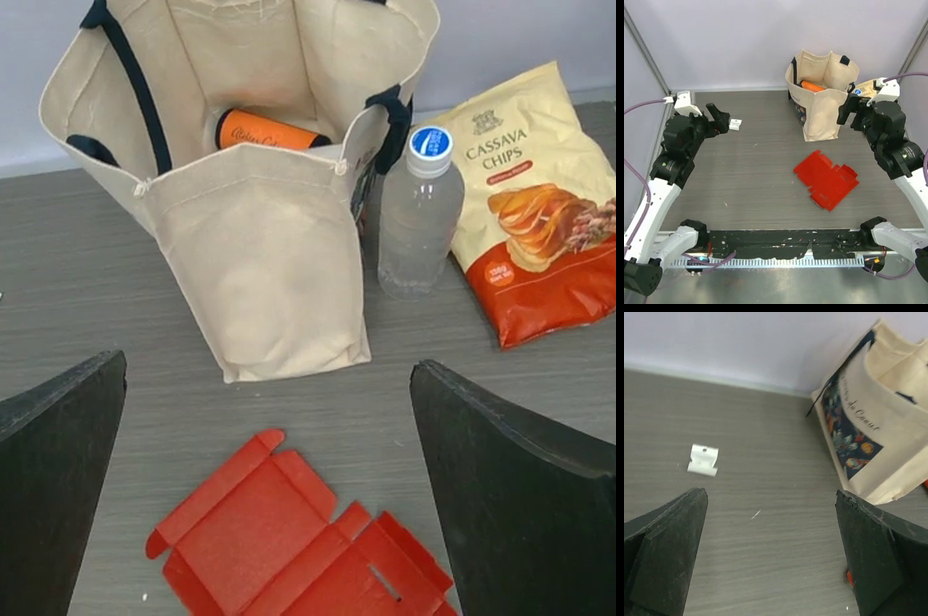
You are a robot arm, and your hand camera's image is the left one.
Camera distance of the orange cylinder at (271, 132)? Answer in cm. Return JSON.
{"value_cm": 57.9}
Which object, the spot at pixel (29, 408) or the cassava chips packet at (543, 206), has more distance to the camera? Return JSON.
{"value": "cassava chips packet at (543, 206)"}
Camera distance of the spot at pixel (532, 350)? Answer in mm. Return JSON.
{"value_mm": 489}
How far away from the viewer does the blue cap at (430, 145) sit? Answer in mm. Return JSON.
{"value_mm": 339}
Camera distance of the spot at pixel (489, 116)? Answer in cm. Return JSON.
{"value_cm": 53.7}
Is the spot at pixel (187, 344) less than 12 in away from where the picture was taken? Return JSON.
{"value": false}
